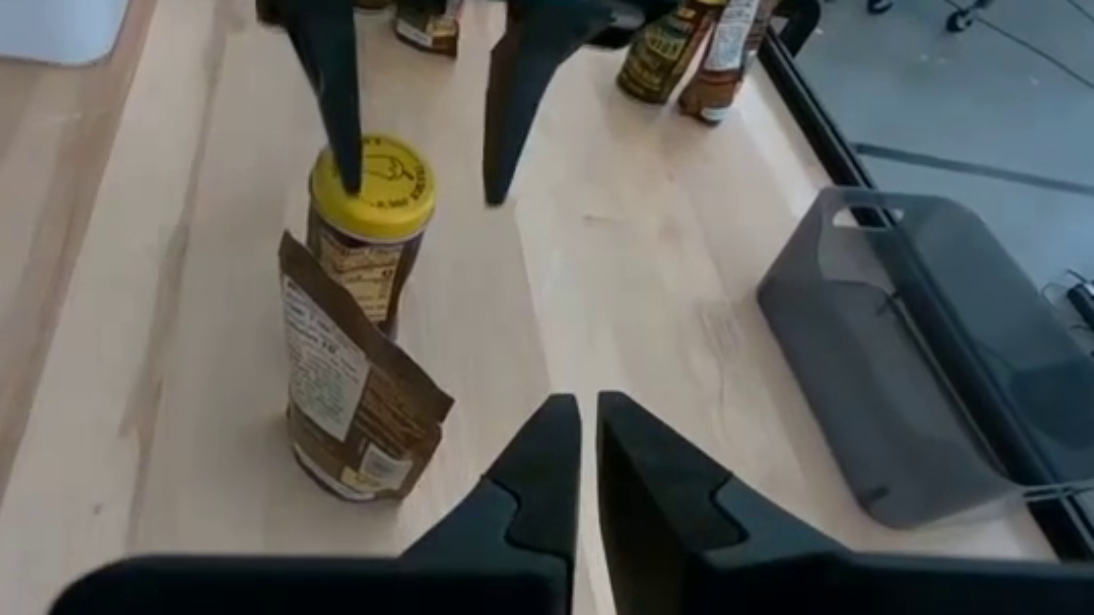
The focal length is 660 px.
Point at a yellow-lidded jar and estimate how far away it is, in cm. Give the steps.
Position in the image: (368, 224)
Edge pixels: (309, 209), (419, 245)
Apparent size = sqrt((419 - 309)^2 + (245 - 209)^2) = 116 px
Real size ≈ 4.5 cm
Depth = focal length * real size / apparent size = 660 * 4.5 / 116 = 25.6 cm
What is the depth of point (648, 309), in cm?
41.0
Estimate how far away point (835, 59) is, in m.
2.81
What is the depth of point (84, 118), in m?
0.37
